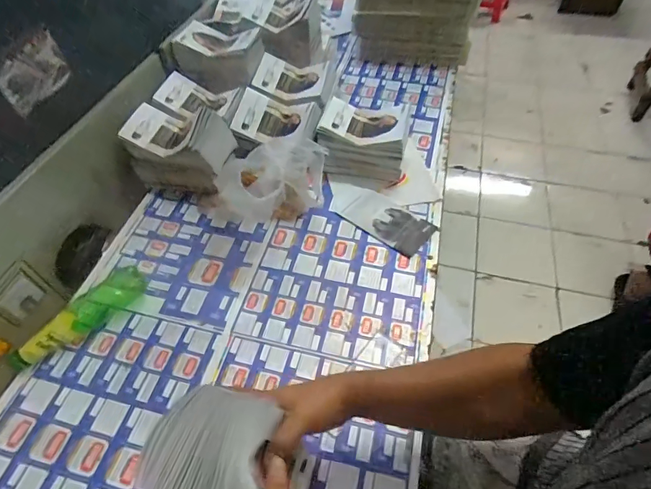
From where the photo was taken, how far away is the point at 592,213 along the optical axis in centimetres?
186.1

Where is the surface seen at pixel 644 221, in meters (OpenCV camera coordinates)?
(1.446, -0.105, 1.795)

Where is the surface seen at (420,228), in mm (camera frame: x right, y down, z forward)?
(187, -31, 776)

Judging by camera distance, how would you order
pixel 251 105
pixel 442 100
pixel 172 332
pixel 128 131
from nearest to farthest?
pixel 172 332
pixel 128 131
pixel 251 105
pixel 442 100

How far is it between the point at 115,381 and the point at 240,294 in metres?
0.23

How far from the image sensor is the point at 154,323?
0.65 meters

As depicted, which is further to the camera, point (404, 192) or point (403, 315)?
point (404, 192)

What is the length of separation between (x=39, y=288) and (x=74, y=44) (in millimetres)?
473

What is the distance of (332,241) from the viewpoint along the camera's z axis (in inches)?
29.81

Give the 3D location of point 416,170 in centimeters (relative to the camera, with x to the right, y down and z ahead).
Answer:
(20.8, -16.9, 90.3)

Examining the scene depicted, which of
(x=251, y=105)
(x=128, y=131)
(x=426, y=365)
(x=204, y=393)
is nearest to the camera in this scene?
(x=204, y=393)

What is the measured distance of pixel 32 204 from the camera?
30.33 inches

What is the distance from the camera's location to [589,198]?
1.90 meters

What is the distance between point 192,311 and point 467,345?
1.07 metres

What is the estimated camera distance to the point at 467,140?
2.04 metres

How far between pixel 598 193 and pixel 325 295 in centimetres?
180.7

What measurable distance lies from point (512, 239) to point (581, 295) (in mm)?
330

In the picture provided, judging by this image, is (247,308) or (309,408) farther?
(247,308)

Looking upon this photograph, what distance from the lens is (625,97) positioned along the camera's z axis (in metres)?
2.10

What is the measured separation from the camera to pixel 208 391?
402 mm

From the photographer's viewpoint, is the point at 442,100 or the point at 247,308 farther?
the point at 442,100

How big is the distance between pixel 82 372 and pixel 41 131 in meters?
0.50

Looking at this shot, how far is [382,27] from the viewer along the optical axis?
120.6 cm
